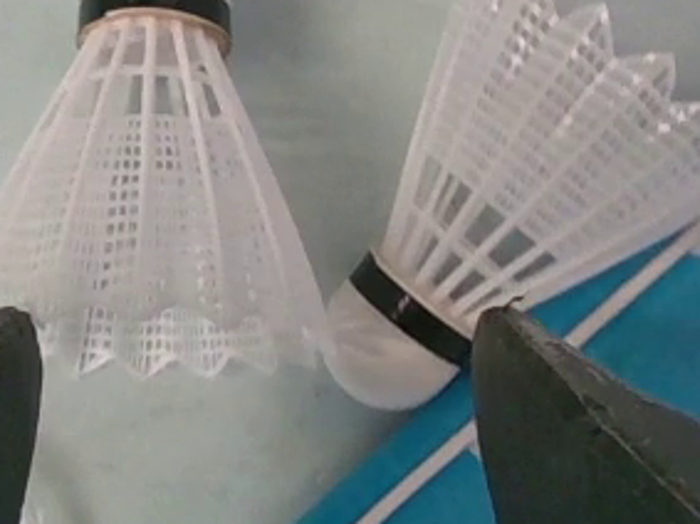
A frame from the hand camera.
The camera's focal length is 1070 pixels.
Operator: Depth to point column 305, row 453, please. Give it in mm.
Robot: Approx. 211 millimeters
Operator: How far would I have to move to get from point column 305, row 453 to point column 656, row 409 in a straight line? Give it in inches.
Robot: Approx. 4.4 inches
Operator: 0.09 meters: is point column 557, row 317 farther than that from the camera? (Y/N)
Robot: Y
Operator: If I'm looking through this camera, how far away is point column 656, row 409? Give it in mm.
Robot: Approx. 107 millimeters
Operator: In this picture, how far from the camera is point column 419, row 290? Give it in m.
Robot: Approx. 0.190 meters
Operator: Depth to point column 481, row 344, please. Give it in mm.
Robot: Approx. 145 millimeters
